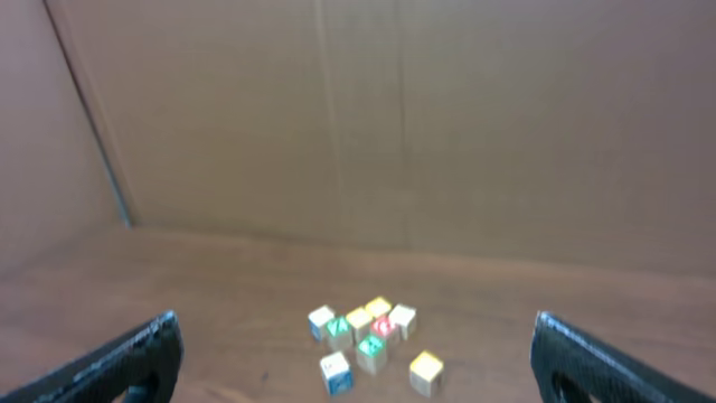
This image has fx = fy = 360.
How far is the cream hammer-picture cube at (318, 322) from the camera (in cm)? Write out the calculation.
Actual size ≈ 4.5 cm
Endpoints: (313, 335), (325, 305)
Size in pixels = √((325 − 313)² + (335 − 305)²) = 32 px
Depth = focal length × actual size ÷ size in pixels = 360 × 4.5 ÷ 32 = 50.6 cm
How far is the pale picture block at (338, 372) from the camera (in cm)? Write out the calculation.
Actual size ≈ 3.3 cm
Endpoints: (323, 377), (350, 369)
Size in pixels = √((350 − 323)² + (377 − 369)²) = 28 px
Depth = focal length × actual size ÷ size in pixels = 360 × 3.3 ÷ 28 = 42.4 cm
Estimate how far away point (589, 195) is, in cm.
56.4
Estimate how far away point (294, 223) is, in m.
0.810
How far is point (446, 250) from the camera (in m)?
0.693
